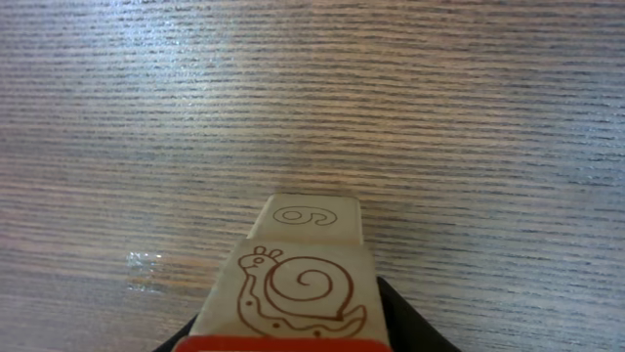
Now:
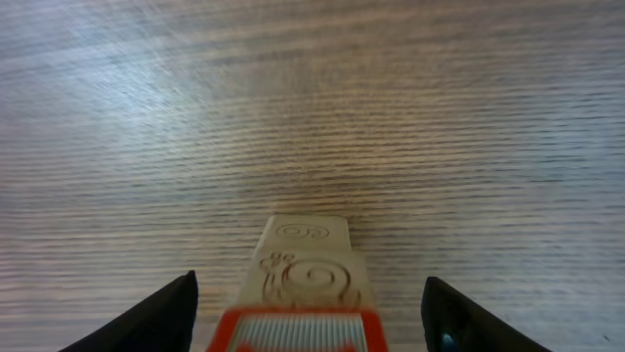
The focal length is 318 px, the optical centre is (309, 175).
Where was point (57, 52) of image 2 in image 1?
out of view
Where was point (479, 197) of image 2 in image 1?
[501, 193]
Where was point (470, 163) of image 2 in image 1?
[496, 152]
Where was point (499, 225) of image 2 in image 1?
[519, 229]
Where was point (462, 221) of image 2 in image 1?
[475, 219]
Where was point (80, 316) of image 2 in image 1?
[48, 270]
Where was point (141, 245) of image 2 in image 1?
[109, 204]
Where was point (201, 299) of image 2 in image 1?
[172, 269]
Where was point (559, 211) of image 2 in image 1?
[598, 222]
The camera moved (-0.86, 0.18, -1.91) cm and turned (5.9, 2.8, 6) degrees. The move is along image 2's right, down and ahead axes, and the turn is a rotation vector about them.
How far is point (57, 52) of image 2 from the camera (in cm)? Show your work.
In image 1: out of view, so can't triangulate
Depth by eye ~ 11.7 cm
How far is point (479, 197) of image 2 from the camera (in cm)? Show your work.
In image 1: (501, 193)
Lens distortion: small
Corrected for the turn = (501, 193) rotated by (-5.9, -2.8, -6) degrees = (484, 206)
Parallax in y = 206 - 197 = 9 px, too small to triangulate
Depth by eye ~ 11.8 cm
